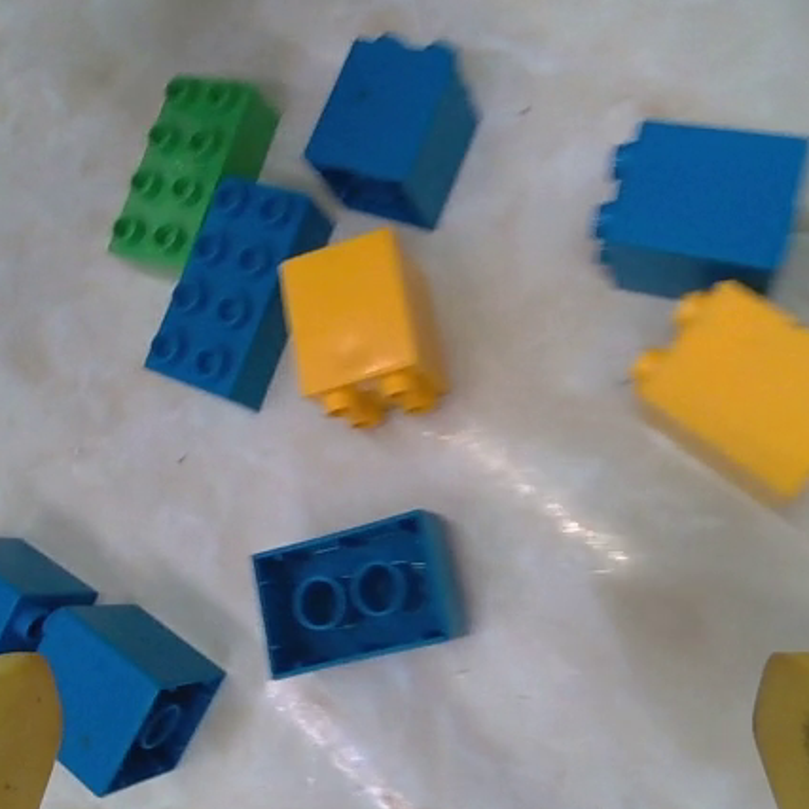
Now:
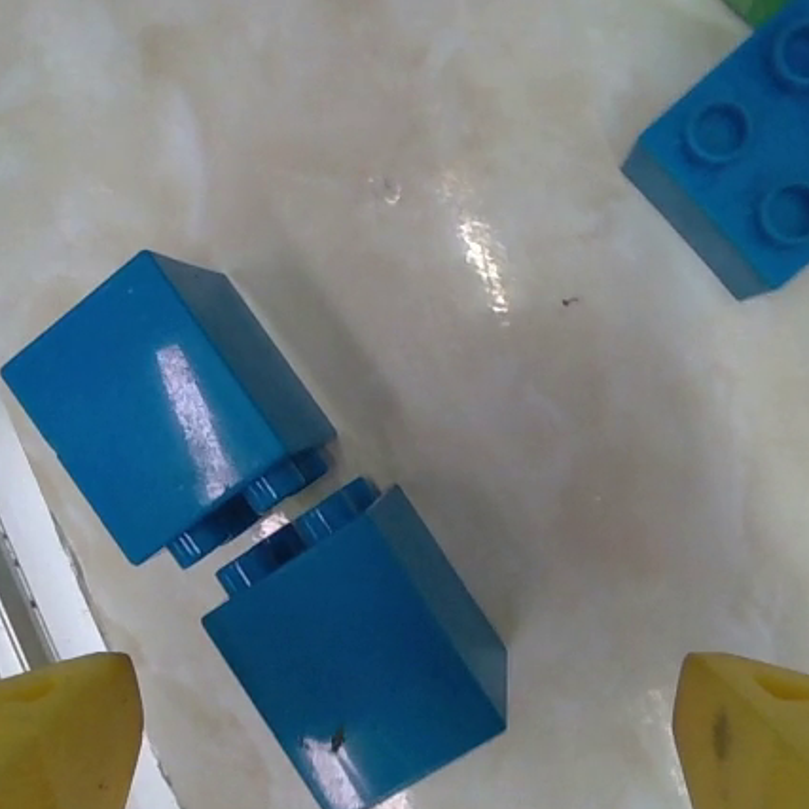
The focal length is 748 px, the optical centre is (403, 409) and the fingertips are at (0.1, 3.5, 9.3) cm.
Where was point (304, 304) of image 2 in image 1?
[60, 530]
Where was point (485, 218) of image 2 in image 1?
[130, 441]
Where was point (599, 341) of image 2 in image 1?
[204, 470]
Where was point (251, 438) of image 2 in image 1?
[3, 598]
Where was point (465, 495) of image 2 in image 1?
[171, 590]
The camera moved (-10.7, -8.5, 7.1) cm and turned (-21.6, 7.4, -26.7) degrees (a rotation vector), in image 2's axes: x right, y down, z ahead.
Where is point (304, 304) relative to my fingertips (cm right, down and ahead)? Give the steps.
Same point in image 1: (60, 530)
Lens distortion: small
With the camera's turn undone = (60, 530) rotated by (21.6, -7.4, 26.7) degrees = (-36, 36)
Shift in x = -36 - 304 = -340 px
Pixels from centre = -36 - 403 = -439 px
Depth = (focal length * move right - pixels from centre * move ahead) / shift = (748 * (-10.7) - (-439) * 7.1) / (-340) = (-8003.6 - (-3116.9)) / (-340) = -4886.7 / (-340) = 14.4 cm
Right of the camera = (x - centre x) * depth / focal length = (304 - 403) * 14.4 / 748 = -1.9 cm
Down from the camera = (y - centre y) * depth / focal length = (304 - 409) * 14.4 / 748 = -2.0 cm
From the fingertips = (right, down, depth) - fingertips = (-1.9, -2.0, 14.4) - (0.1, 3.5, 9.3) = (-2.0, -5.5, 5.1) cm
Between the fingers? no
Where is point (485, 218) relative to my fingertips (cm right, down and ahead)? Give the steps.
Same point in image 1: (130, 441)
Lens distortion: small
With the camera's turn undone = (130, 441) rotated by (21.6, -7.4, 26.7) degrees = (74, -24)
Shift in x = 74 - 485 = -411 px
Pixels from centre = 74 - 403 = -329 px
Depth = (focal length * move right - pixels from centre * move ahead) / shift = (748 * (-10.7) - (-329) * 7.1) / (-411) = (-8003.6 - (-2335.9)) / (-411) = -5667.7 / (-411) = 13.8 cm
Right of the camera = (x - centre x) * depth / focal length = (485 - 403) * 13.8 / 748 = 1.5 cm
Down from the camera = (y - centre y) * depth / focal length = (218 - 409) * 13.8 / 748 = -3.5 cm
From the fingertips = (right, down, depth) - fingertips = (1.5, -3.5, 13.8) - (0.1, 3.5, 9.3) = (1.4, -7.0, 4.5) cm
Between the fingers? no
